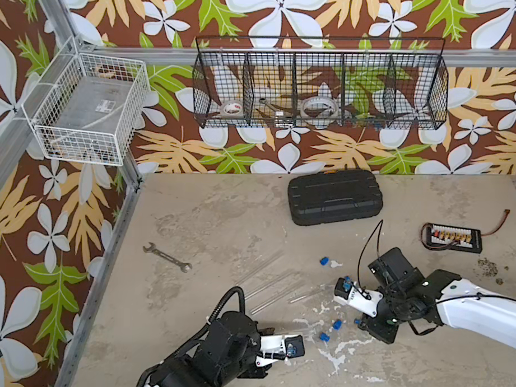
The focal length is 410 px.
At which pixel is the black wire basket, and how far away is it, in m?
(269, 83), 1.018 m
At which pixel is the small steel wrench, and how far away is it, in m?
(151, 247), 1.076 m
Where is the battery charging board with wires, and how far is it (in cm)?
(435, 235), 107.9 cm
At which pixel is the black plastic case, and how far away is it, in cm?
(328, 196), 110.2 cm
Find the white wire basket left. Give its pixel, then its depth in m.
(87, 105), 0.870 m
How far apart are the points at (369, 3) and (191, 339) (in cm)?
75.7
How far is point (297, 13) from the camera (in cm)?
88.6
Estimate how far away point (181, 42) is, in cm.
94.5
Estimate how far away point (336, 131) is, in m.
1.14
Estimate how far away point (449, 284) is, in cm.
63.4
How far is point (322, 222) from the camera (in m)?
1.12
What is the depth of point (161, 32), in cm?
91.8
